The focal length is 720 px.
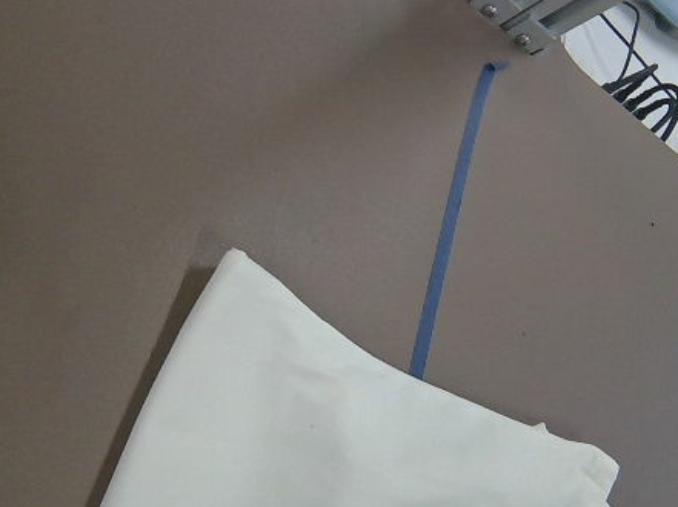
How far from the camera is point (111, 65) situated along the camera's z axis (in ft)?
1.030

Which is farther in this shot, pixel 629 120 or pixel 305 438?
pixel 629 120

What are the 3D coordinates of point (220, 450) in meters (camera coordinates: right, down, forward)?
(-0.050, 0.084, 0.302)

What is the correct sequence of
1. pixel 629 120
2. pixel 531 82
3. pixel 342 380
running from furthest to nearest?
pixel 629 120, pixel 531 82, pixel 342 380

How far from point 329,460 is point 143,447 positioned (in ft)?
0.299

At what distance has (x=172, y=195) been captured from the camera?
0.317 metres

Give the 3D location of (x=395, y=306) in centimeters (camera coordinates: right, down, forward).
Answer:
(3.0, 2.8, 37.8)

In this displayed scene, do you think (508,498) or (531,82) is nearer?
(508,498)

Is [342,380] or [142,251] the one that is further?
[342,380]

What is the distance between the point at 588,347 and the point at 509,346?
0.244ft

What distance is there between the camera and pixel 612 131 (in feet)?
1.749

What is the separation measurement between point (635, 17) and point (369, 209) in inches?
21.38

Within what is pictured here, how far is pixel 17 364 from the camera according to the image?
26.5cm

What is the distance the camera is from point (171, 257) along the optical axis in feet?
1.019

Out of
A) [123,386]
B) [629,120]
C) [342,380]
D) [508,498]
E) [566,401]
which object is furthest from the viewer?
[629,120]

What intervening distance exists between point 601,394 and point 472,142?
0.602 ft

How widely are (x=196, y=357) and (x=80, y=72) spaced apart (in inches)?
5.15

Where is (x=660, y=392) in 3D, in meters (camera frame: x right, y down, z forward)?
(0.224, 0.097, 0.501)

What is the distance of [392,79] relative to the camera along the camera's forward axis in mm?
412

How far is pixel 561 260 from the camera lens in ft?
1.532

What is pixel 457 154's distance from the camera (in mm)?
430

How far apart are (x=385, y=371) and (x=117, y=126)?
0.175 metres

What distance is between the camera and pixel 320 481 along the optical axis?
12.91 inches
